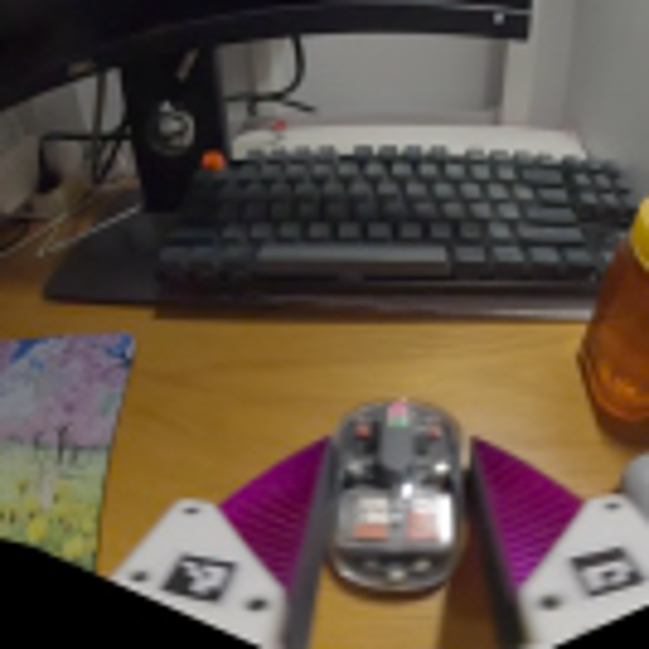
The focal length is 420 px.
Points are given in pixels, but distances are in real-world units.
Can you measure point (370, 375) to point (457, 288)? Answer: Around 79 millimetres, point to point.
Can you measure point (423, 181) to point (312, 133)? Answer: Around 163 millimetres, point to point.
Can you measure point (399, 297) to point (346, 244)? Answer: Around 49 millimetres, point to point.
